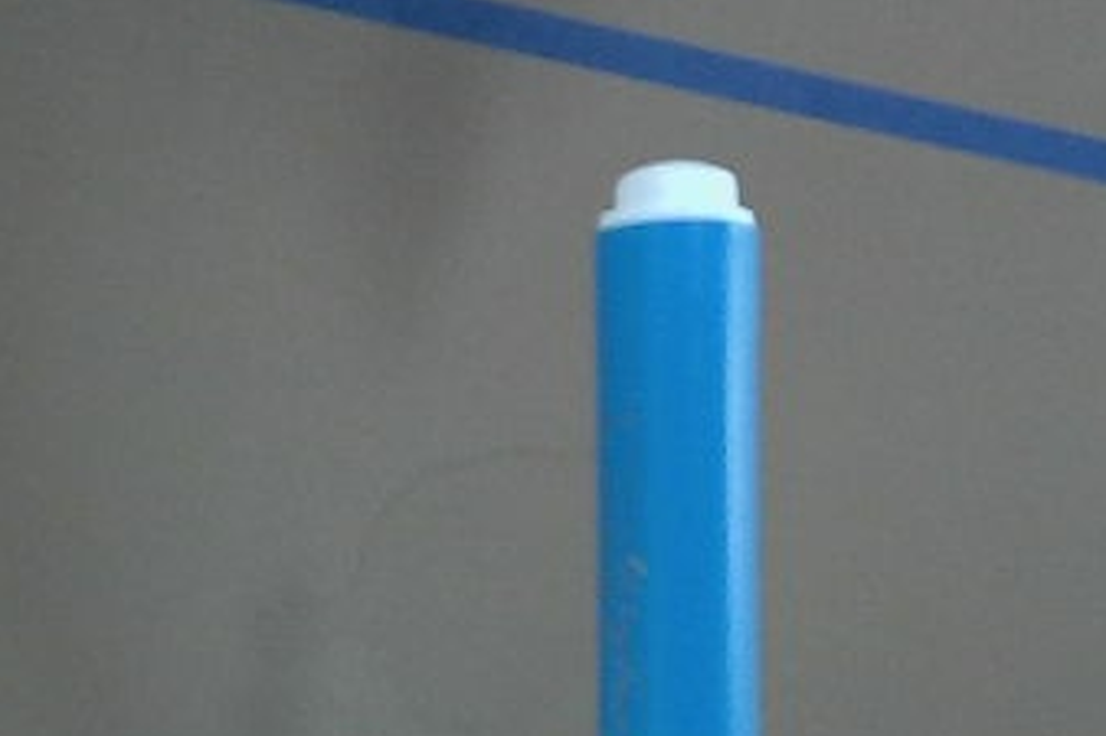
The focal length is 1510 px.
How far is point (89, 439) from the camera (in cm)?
33.3
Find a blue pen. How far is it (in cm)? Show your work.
Pixel: (678, 253)
Endpoints: (600, 680), (757, 680)
Apparent span = 757 − 600 = 157 px
Real span ≈ 1.4 cm
Depth = focal length × real span / apparent span = 1510 × 1.4 / 157 = 13.5 cm
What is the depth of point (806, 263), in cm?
35.3
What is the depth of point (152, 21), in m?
0.32
